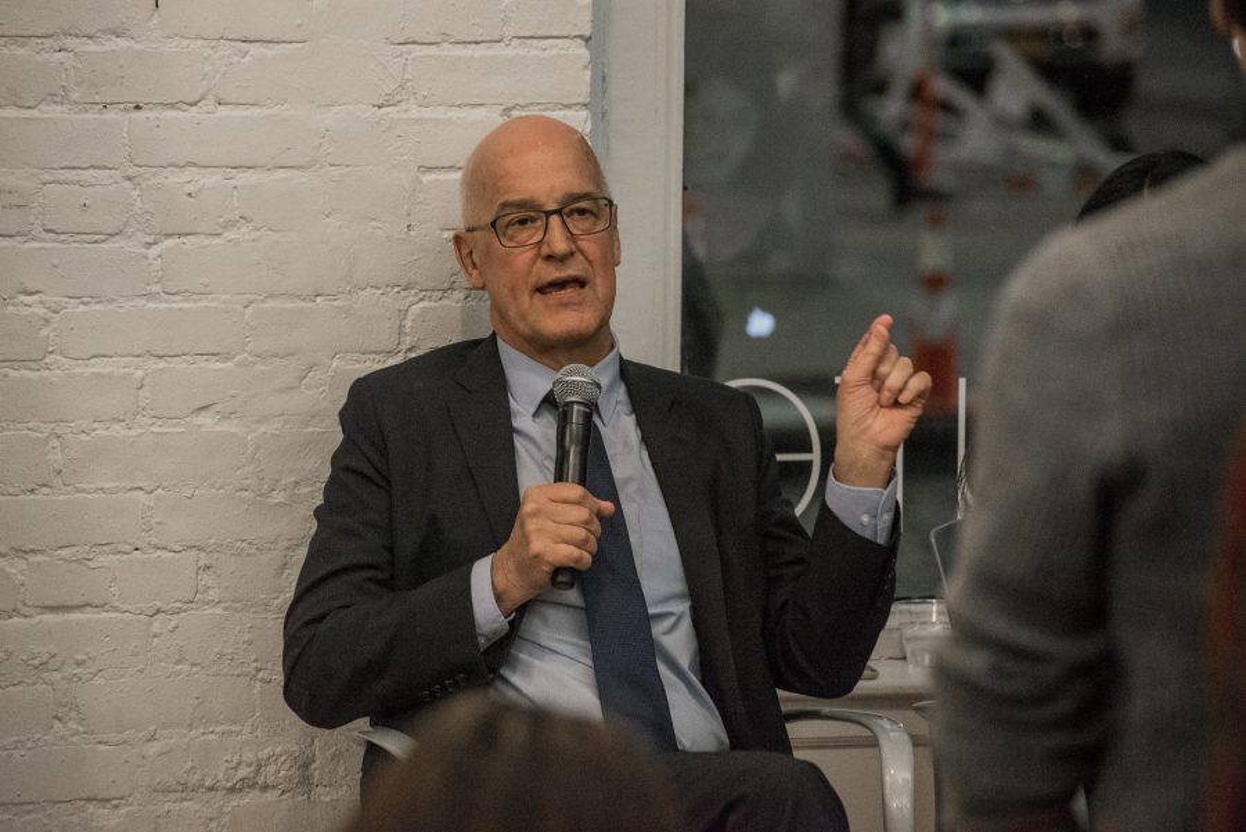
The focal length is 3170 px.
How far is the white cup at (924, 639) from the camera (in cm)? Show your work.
Edge pixels: (922, 598), (922, 670)
Real size ~ 13.3 cm
Size in pixels = 670 - 598 = 72 px
Distance from the camera = focal length * real size / size in pixels = 3170 * 13.3 / 72 = 585.6 cm
